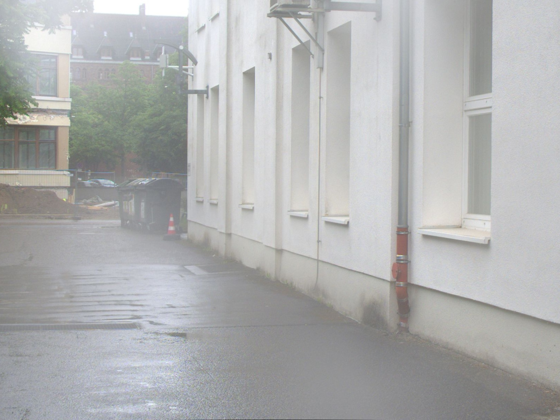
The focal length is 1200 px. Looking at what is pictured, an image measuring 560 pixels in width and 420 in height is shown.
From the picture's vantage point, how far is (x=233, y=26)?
22.0 m

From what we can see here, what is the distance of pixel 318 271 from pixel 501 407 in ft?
23.7

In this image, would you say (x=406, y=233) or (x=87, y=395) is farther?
(x=406, y=233)

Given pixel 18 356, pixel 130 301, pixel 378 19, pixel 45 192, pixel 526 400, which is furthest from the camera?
pixel 45 192

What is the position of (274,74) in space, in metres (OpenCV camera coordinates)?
(-0.09, -2.07, 18.42)

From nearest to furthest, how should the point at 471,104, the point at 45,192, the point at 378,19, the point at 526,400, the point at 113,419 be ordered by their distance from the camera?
1. the point at 113,419
2. the point at 526,400
3. the point at 471,104
4. the point at 378,19
5. the point at 45,192

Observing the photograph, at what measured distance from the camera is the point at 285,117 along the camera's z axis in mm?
17238

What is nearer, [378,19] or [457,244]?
[457,244]

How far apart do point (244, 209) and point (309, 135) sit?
492cm

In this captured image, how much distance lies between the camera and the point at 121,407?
8149mm

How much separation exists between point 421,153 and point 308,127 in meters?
5.00

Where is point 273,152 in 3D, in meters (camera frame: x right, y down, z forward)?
(-0.10, -0.89, 18.41)

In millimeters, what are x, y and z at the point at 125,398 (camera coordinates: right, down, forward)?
(-1103, 1337, 8557)

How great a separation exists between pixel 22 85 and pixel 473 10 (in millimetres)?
26324

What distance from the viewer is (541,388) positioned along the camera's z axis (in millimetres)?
8987

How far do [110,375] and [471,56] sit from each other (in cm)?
463

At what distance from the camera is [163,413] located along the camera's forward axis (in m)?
7.93

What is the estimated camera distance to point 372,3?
1308 centimetres

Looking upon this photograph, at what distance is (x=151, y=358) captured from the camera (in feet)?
34.5

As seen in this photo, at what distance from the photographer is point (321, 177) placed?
15333 millimetres

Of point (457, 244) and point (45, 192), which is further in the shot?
point (45, 192)

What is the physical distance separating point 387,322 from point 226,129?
40.4 ft

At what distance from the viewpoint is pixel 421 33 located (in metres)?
11.8
